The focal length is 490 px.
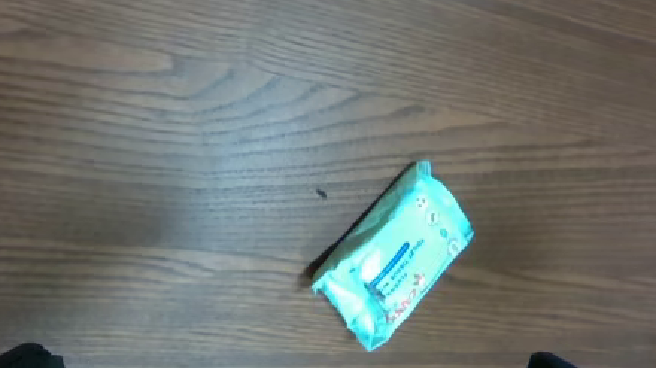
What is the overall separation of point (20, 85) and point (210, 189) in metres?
0.127

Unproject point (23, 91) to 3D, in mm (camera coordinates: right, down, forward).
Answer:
(-177, -54, 267)

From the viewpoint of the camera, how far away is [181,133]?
0.999 feet

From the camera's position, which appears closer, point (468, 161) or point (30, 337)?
point (30, 337)

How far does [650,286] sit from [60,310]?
1.713ft

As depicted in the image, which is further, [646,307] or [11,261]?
[646,307]

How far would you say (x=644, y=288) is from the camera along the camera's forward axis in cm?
48.9

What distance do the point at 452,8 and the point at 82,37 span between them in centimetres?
26.4

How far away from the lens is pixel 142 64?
0.961 ft

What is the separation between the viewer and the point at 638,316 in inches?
19.23

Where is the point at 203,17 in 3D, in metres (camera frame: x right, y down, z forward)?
(-0.080, -0.106, 0.306)

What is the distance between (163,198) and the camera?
0.990 feet

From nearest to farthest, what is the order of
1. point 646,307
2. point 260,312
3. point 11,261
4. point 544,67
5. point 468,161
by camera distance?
point 11,261
point 260,312
point 468,161
point 544,67
point 646,307

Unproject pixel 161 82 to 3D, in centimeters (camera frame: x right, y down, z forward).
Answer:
(-10.5, -6.4, 29.8)

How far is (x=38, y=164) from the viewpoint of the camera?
0.272 meters

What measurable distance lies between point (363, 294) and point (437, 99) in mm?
159

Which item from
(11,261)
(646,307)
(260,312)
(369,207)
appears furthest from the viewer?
(646,307)

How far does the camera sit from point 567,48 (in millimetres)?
429

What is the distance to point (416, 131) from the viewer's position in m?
0.375

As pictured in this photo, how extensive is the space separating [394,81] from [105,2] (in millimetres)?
202

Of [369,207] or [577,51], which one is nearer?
[369,207]

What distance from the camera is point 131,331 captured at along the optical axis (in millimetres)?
298
